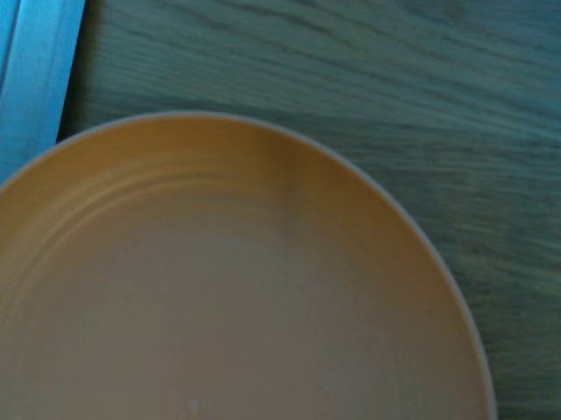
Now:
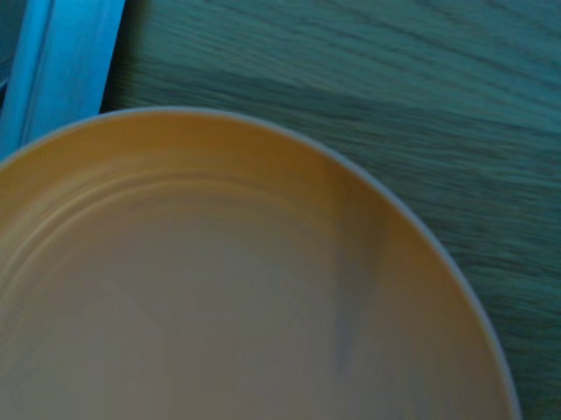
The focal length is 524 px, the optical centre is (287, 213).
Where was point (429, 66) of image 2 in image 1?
[336, 82]
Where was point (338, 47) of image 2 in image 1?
[263, 71]
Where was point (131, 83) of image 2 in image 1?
[85, 111]
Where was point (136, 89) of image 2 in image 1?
[89, 116]
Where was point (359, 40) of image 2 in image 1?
[280, 65]
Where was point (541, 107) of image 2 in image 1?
[423, 109]
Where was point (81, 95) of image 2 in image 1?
[40, 122]
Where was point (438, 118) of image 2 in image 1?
[347, 123]
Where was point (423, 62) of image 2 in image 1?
[331, 80]
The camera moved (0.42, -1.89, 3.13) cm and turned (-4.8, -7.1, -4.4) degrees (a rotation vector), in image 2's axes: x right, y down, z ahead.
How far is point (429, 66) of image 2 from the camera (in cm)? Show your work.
In image 1: (336, 82)
Lens distortion: small
Without the rotation = (336, 82) rotated by (4.8, 7.1, 4.4) degrees = (417, 38)
Disparity in y = 38 - 66 = -28 px
Pixels from centre = 38 - 213 = -175 px
Depth = (focal length × move down - pixels from centre × move ahead) / disparity = (524 × (-1.89) - (-175) × 3.13) / (-28) = (-990.36 - (-547.75)) / (-28) = -442.61 / (-28) = 15.8 cm
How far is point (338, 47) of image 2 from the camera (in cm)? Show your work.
In image 1: (263, 71)
Lens distortion: small
Without the rotation = (263, 71) rotated by (4.8, 7.1, 4.4) degrees = (341, 23)
Disparity in y = 23 - 47 = -24 px
Pixels from centre = 23 - 213 = -190 px
Depth = (focal length × move down - pixels from centre × move ahead) / disparity = (524 × (-1.89) - (-190) × 3.13) / (-24) = (-990.36 - (-594.7)) / (-24) = -395.66 / (-24) = 16.5 cm
